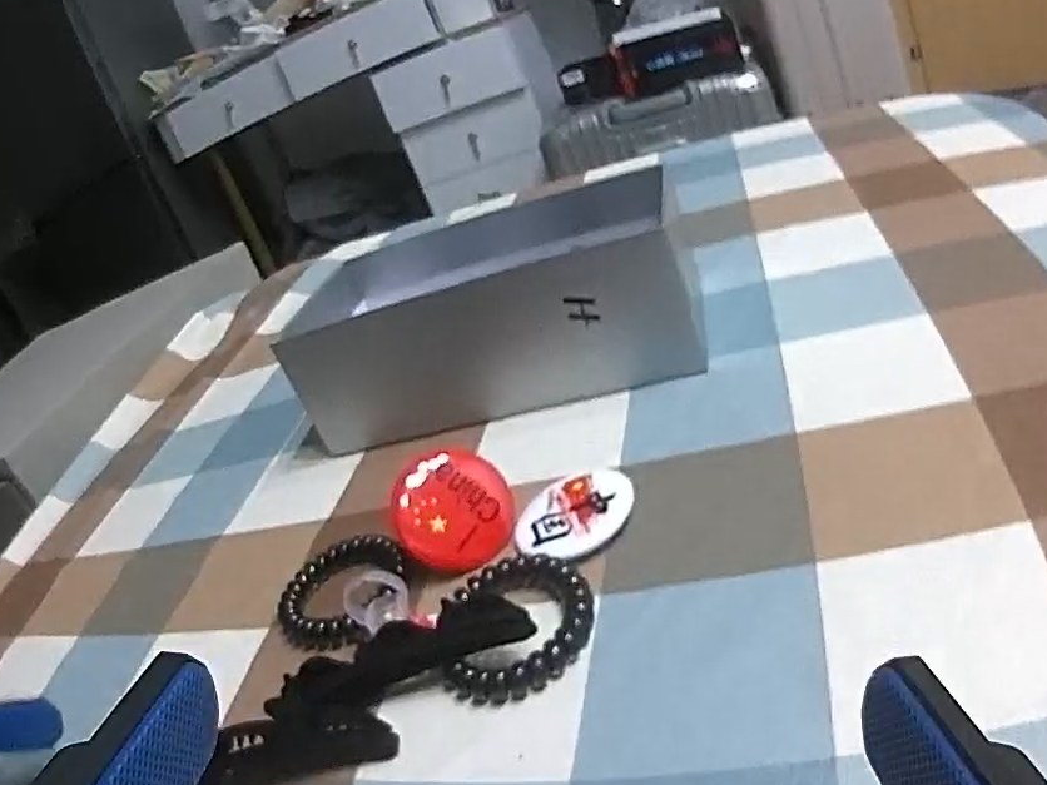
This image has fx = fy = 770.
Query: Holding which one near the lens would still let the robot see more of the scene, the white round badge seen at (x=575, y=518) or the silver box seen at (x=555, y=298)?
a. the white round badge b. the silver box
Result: a.
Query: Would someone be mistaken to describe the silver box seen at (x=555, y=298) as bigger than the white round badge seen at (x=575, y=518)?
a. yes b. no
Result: b.
